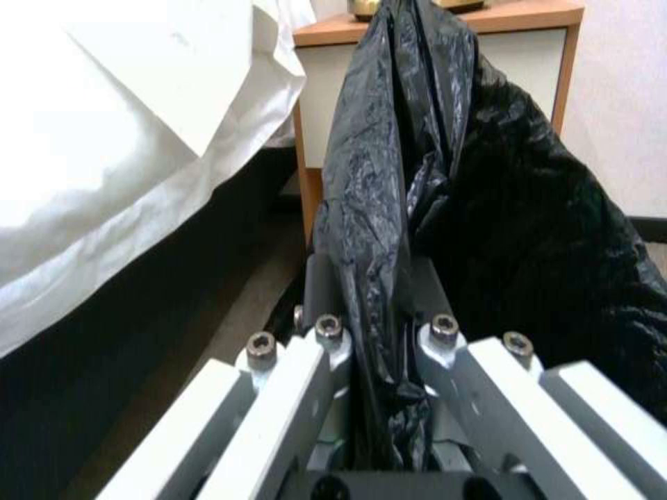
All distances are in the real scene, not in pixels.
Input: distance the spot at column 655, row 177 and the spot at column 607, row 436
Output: 99.1cm
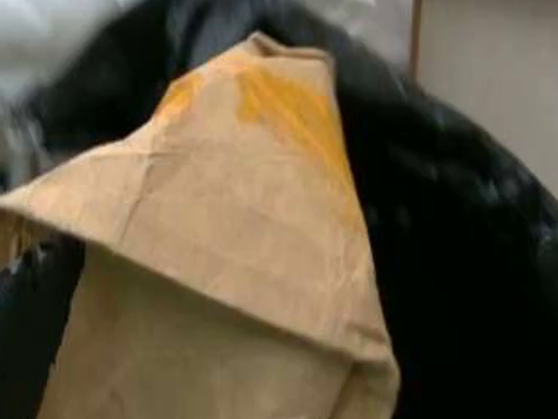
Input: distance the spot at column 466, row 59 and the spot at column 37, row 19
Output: 36.0cm
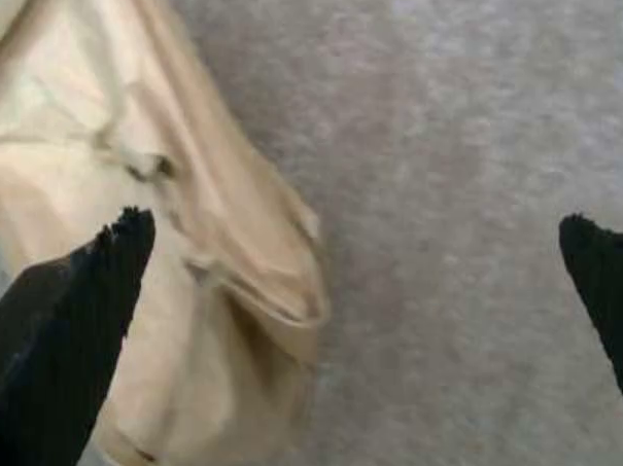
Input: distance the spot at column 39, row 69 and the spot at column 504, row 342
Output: 17.9cm
